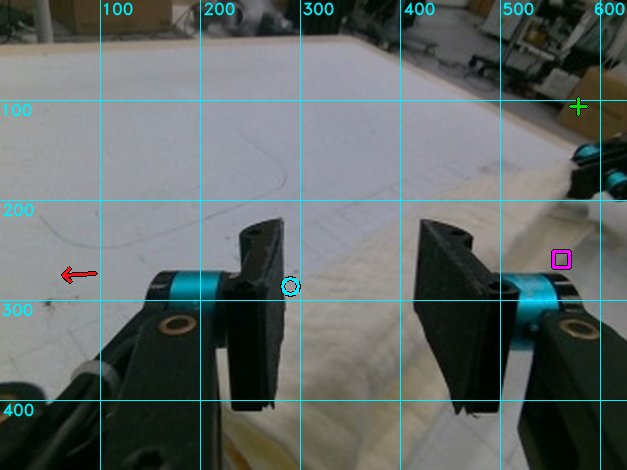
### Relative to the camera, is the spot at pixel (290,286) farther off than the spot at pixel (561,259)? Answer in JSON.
{"result": false}

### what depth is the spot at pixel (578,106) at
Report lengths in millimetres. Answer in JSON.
{"result_mm": 2750}

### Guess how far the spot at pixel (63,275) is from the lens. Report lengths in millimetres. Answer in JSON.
{"result_mm": 179}

